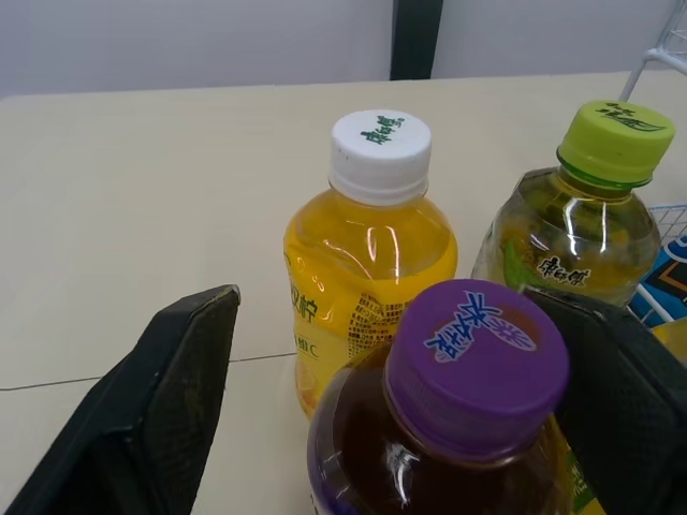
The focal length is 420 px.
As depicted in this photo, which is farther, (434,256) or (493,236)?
(493,236)

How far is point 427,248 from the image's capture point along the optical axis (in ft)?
0.449

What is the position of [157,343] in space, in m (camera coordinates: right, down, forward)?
(-0.030, 0.014, 0.068)

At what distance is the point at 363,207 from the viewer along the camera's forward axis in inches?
5.05

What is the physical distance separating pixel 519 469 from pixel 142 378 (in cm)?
6.8

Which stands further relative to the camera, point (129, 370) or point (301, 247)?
point (301, 247)

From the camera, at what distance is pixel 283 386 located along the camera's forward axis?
233 millimetres

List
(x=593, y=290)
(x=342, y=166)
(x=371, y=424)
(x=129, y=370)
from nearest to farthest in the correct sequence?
1. (x=129, y=370)
2. (x=371, y=424)
3. (x=342, y=166)
4. (x=593, y=290)

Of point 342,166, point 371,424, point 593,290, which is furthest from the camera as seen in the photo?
point 593,290

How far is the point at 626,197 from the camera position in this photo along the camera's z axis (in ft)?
0.473

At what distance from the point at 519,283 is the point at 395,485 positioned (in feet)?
0.349

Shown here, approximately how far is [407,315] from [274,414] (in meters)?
0.170

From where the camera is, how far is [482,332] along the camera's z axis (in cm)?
7.0

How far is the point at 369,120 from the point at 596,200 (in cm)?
8.5

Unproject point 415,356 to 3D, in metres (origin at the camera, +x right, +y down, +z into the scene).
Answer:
(0.011, 0.016, 0.068)

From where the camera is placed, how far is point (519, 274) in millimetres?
159

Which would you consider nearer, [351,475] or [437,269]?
[351,475]

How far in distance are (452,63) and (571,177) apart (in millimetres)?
633

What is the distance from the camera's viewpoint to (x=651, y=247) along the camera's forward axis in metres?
0.148

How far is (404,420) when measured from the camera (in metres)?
0.074

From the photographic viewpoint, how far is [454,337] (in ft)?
0.229

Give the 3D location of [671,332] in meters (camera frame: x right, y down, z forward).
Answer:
(0.093, 0.021, 0.119)

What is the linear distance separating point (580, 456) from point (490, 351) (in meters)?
0.034
